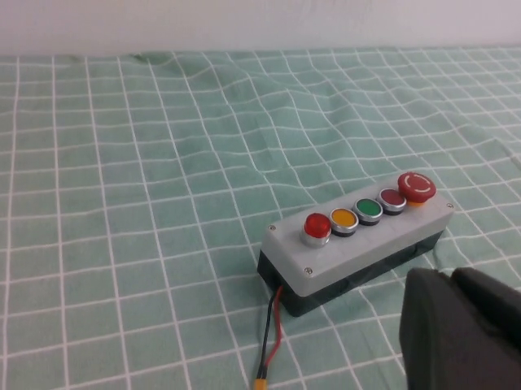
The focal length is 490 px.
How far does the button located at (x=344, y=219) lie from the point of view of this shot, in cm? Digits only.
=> 47.2
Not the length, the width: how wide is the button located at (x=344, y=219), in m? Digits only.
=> 0.026
